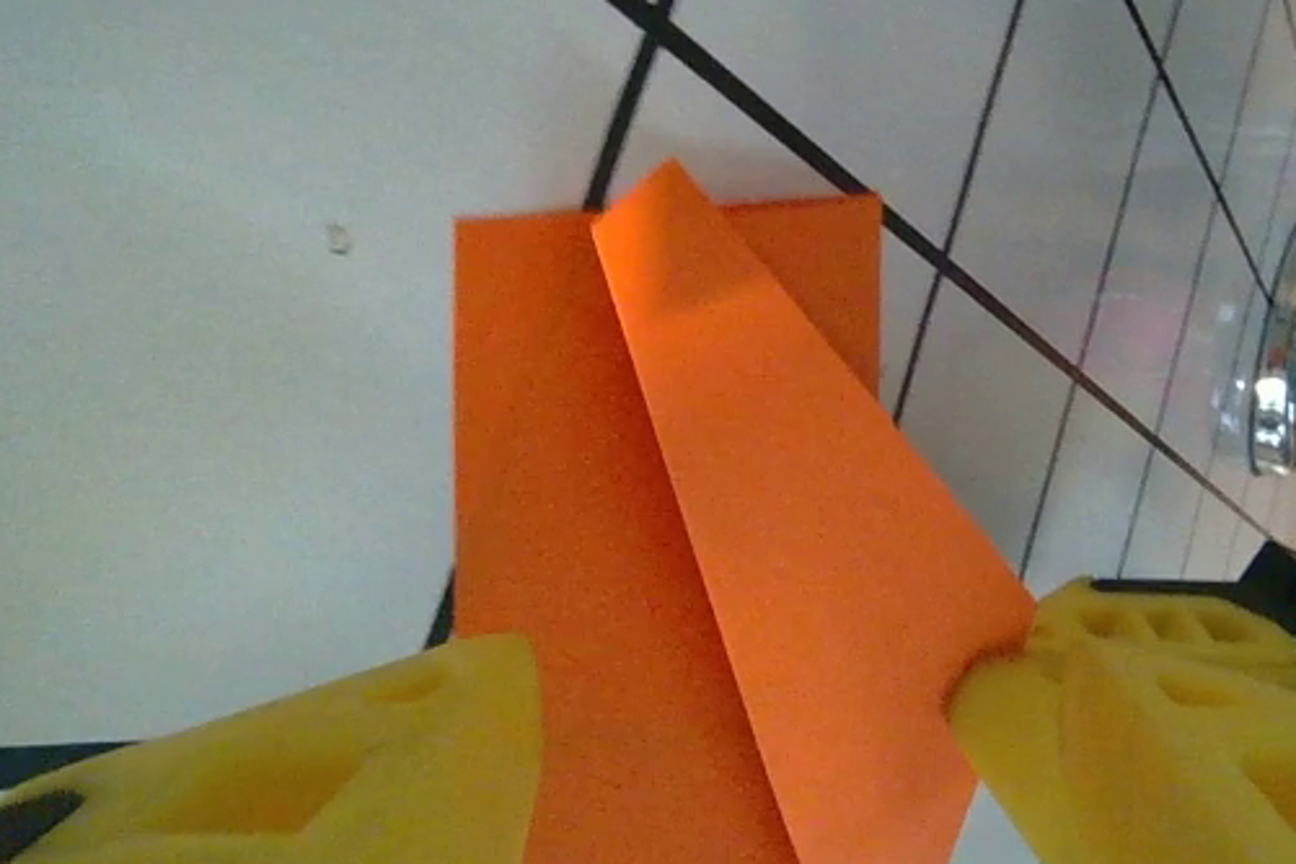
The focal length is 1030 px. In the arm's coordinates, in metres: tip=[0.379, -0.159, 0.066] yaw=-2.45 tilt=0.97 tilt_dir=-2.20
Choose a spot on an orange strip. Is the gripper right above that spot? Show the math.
Orange strip: at (857, 591)
Spot straight below the gripper: (422, 527)
Error right in the image ≈ 0.058 m
Error up in the image ≈ -0.027 m
Image right, in the arm's axes = (cos(yaw), sin(yaw)) = (cos(-2.45), sin(-2.45)) = (-0.770, -0.638)
Image up, in the arm's axes = (-sin(yaw), cos(yaw)) = (0.638, -0.770)
Move = error right × image right + error up × image up = 0.058 × (-0.770, -0.638) + (-0.027) × (0.638, -0.770) = (-0.062, -0.016) m
New position = tip + move = (0.379, -0.159) + (-0.062, -0.016) = (0.317, -0.175) m
Distance to move = √((-0.062)² + (-0.016)²) = 0.064 m
Lined up (within 0.02 m)? 0.064 ≥ 0.02, so no
